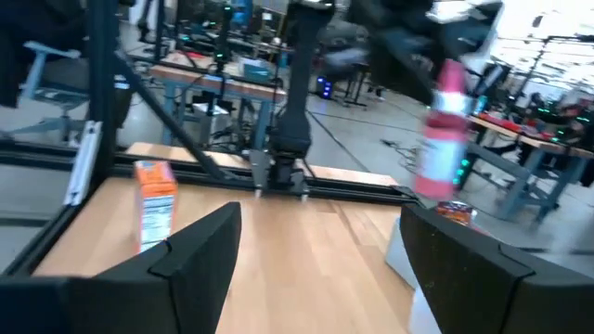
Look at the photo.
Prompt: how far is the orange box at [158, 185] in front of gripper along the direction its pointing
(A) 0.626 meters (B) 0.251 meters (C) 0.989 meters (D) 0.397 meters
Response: B

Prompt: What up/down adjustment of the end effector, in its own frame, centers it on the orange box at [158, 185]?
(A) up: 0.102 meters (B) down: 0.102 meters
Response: B

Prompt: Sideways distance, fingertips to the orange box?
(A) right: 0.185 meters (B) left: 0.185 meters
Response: B

